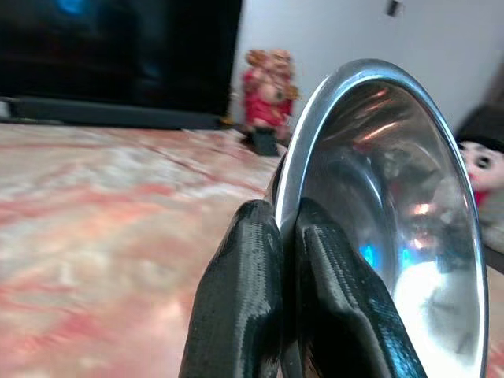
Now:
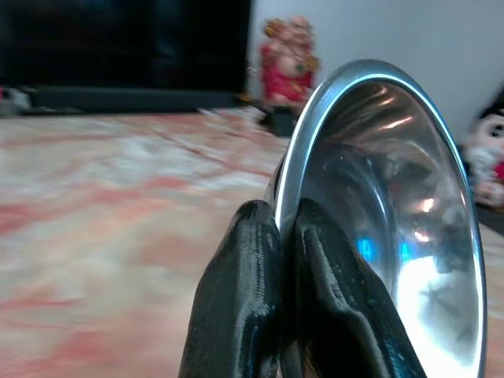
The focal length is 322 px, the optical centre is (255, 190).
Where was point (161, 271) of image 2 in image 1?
[152, 265]
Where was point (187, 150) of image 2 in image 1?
[173, 162]
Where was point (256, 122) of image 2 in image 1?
[238, 141]
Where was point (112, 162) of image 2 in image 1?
[101, 169]
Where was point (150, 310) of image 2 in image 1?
[143, 298]
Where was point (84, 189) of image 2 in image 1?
[74, 191]
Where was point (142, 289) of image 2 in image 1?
[135, 280]
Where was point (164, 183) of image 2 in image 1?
[153, 190]
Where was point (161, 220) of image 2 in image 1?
[151, 222]
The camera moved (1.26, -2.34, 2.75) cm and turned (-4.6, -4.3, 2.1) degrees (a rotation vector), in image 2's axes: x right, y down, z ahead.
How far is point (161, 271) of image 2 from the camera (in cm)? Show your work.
In image 1: (152, 265)
Lens distortion: small
Corrected for the turn = (152, 265) rotated by (4.6, 4.3, -2.1) degrees = (182, 240)
Shift in y = 240 − 271 = -31 px
Pixels from centre = 240 − 190 = 50 px
Depth = (focal length × move down − pixels from centre × move ahead) / shift = (322 × (-2.34) − 50 × 2.75) / (-31) = (-753.48 − 137.5) / (-31) = -890.98 / (-31) = 28.7 cm
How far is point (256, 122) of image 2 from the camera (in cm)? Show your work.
In image 1: (238, 141)
Lens distortion: small
Corrected for the turn = (238, 141) rotated by (4.6, 4.3, -2.1) degrees = (260, 114)
Shift in y = 114 − 122 = -8 px, too small to triangulate
Estimated depth ≈ 82.4 cm
